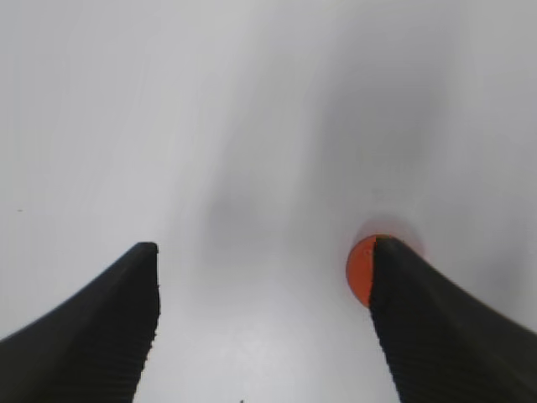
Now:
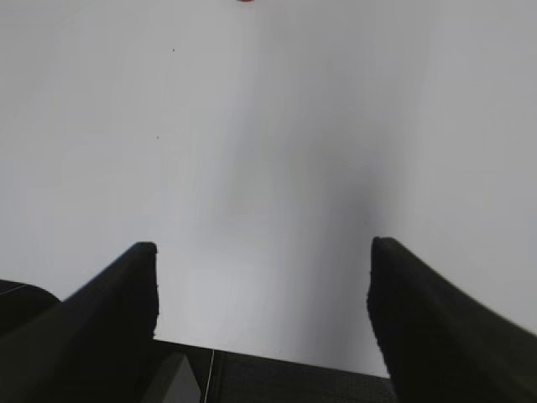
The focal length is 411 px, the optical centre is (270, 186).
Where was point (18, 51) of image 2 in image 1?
out of view
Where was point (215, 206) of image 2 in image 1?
out of view
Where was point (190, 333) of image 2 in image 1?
out of view
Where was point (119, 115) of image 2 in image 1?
out of view
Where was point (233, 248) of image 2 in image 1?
out of view
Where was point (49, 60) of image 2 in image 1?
out of view
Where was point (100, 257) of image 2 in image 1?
out of view
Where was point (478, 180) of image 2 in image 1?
out of view
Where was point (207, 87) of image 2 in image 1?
out of view
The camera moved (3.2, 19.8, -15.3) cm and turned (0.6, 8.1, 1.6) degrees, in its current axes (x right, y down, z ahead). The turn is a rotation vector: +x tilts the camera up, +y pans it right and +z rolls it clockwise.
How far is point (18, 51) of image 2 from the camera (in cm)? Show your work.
Same point in image 1: out of view, so can't triangulate
Depth: about 31.7 cm
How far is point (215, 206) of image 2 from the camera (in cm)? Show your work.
Same point in image 1: out of view, so can't triangulate
Depth: about 31.8 cm
